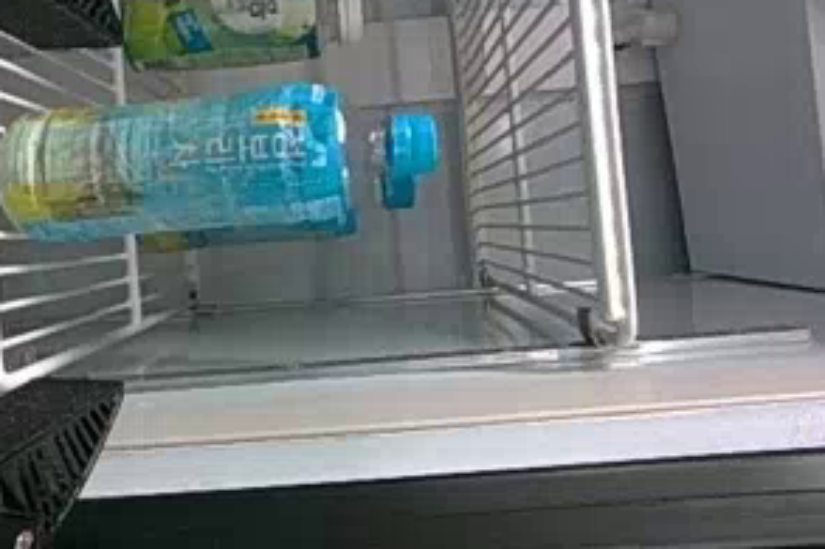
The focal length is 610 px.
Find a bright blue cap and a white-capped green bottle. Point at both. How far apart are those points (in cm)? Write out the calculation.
Bright blue cap: pixel (412, 128), depth: about 29.3 cm
White-capped green bottle: pixel (271, 23), depth: about 43.9 cm
Difference across the image: about 12.7 cm
Depth difference = 43.9 - 29.3 = 14.6 cm
Distance = sqrt(difference across the image^2 + depth difference^2) = sqrt(12.7^2 + 14.6^2) = 19.4 cm
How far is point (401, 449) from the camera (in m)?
0.201
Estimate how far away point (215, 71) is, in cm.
61.0
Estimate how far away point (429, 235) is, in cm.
60.9
